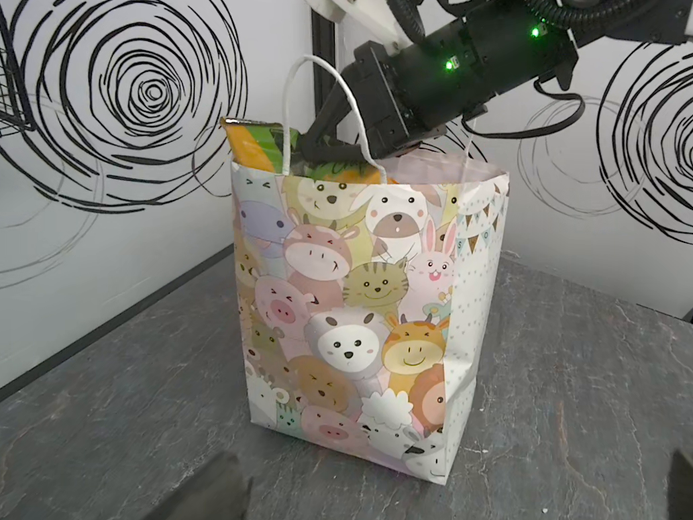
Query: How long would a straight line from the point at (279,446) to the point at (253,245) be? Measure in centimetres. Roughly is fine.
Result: 23 centimetres
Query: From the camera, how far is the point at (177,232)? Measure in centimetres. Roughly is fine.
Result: 75 centimetres
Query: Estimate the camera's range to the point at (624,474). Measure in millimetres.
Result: 441 millimetres
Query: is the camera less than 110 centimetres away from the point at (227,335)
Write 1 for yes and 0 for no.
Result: 1
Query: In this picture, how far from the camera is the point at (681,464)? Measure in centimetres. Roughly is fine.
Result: 8 centimetres
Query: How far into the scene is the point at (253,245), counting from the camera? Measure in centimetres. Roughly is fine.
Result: 38 centimetres
